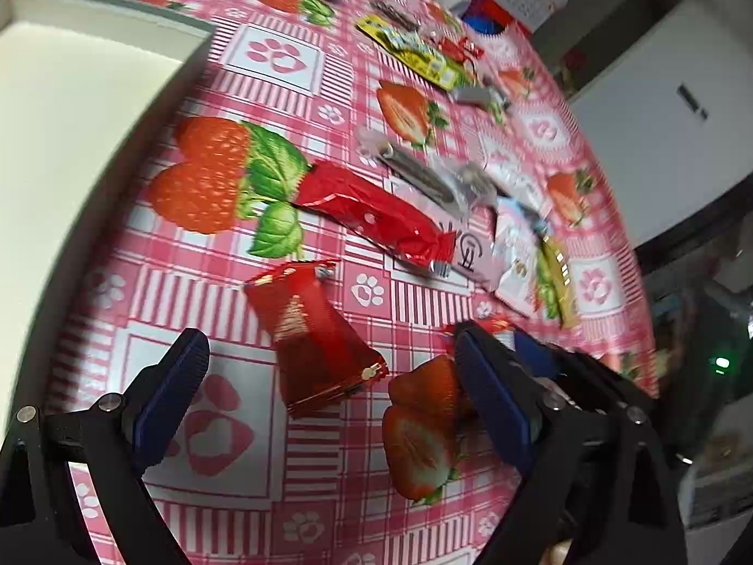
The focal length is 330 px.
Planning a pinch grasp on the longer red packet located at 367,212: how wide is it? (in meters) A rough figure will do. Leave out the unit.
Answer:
0.03
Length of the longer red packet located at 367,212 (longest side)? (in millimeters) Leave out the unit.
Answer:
94
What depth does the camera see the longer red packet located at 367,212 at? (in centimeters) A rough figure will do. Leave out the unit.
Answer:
17
